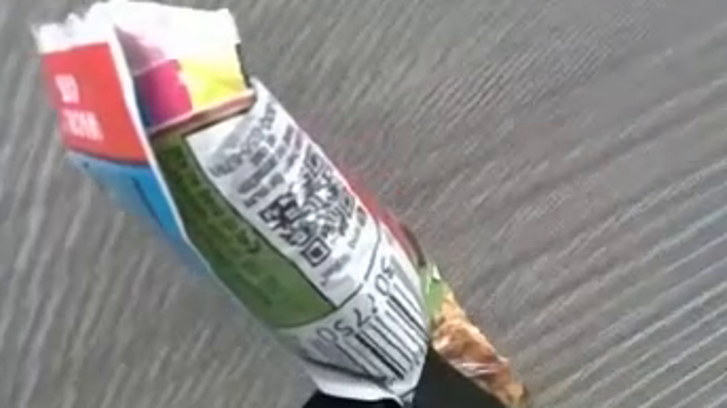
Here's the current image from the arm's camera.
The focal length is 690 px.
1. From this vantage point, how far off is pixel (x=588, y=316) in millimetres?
188 millimeters
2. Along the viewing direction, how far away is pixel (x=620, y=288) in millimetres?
191 millimeters
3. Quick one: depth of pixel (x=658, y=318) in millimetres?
198 millimeters
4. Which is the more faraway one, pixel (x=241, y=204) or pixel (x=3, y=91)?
pixel (x=3, y=91)
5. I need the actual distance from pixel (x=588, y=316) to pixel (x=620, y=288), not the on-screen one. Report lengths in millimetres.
12 millimeters
